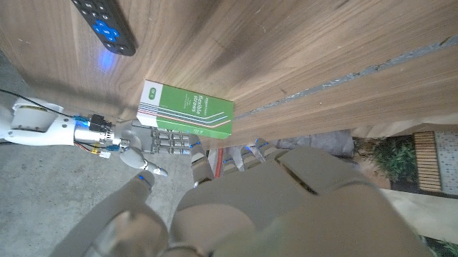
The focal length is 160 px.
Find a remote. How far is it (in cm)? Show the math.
Position in the image: (106, 26)
Endpoints: (95, 32), (122, 13)
Apparent size = √((122 − 95)² + (32 − 13)²) = 33 px
Real size ≈ 4.1 cm
Distance from the camera = focal length × real size / apparent size = 160 × 4.1 / 33 = 19.9 cm
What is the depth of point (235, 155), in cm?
84.9
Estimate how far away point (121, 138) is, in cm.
41.3
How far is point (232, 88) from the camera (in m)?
0.33
